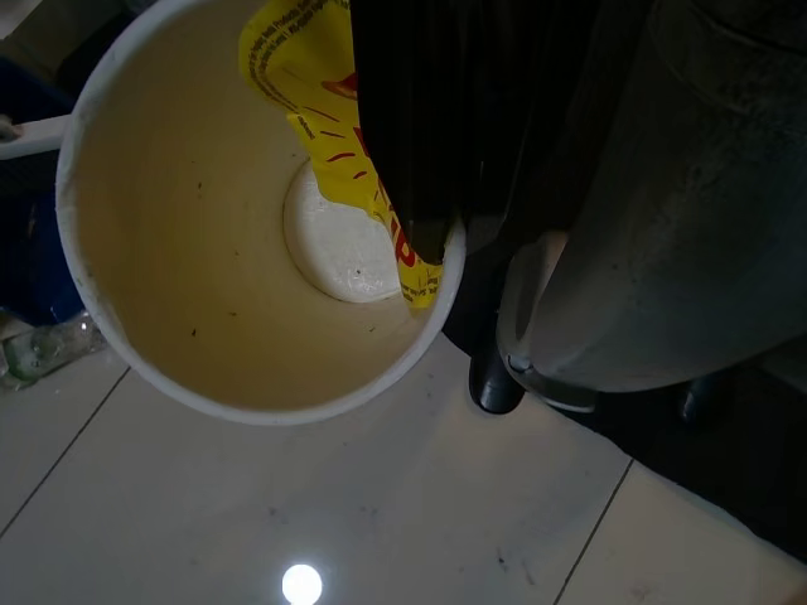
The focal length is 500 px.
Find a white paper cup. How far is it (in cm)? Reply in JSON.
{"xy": [153, 282], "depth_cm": 11.6}
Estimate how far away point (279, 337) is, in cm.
14.6
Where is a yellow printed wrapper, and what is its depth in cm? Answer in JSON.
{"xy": [295, 47], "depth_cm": 7.8}
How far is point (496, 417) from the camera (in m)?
0.60
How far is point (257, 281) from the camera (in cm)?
15.6
